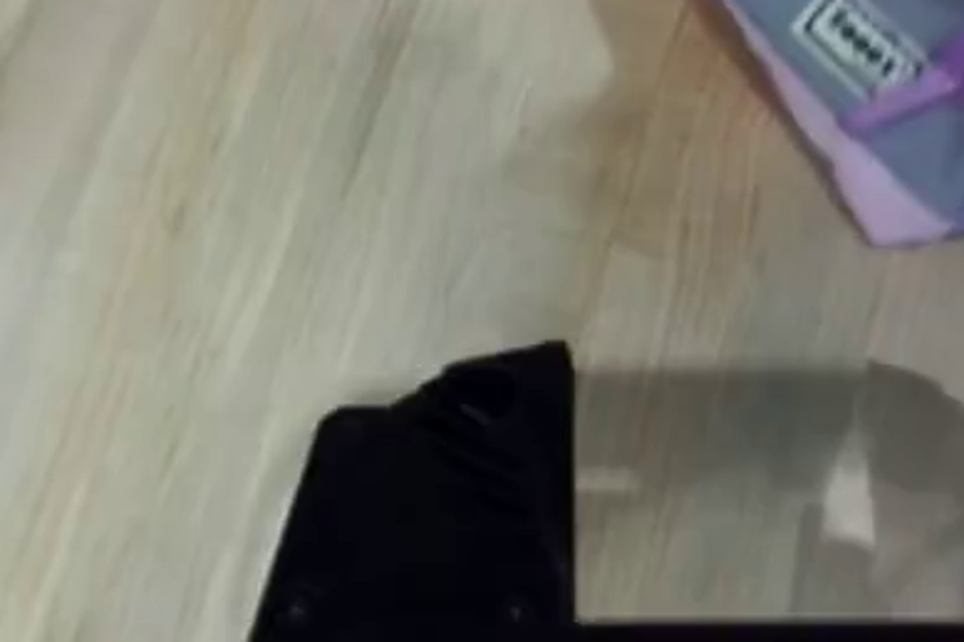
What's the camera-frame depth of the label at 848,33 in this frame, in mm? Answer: That's 257 mm.
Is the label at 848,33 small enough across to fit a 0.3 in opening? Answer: No
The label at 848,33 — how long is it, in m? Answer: 0.034 m end to end.
